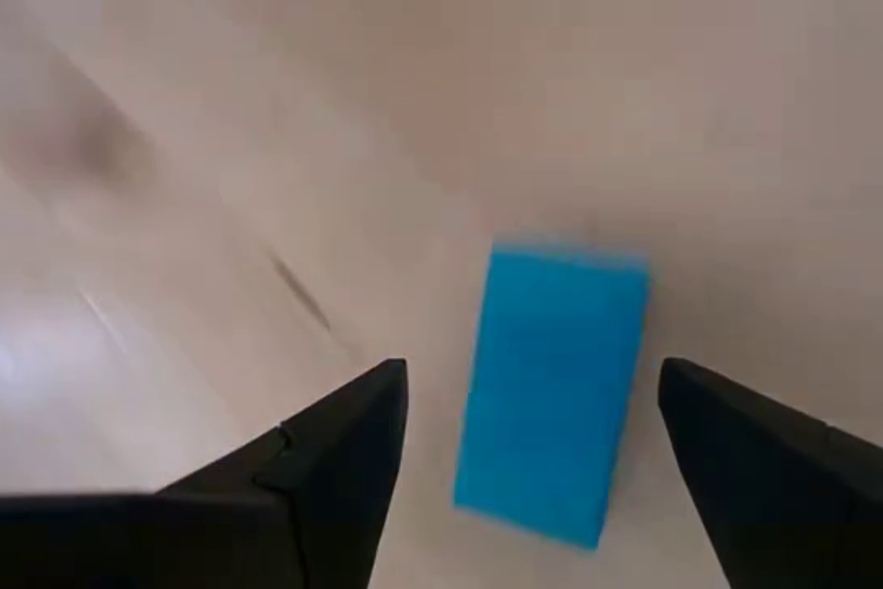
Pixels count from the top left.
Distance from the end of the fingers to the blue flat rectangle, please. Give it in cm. 1 centimetre.
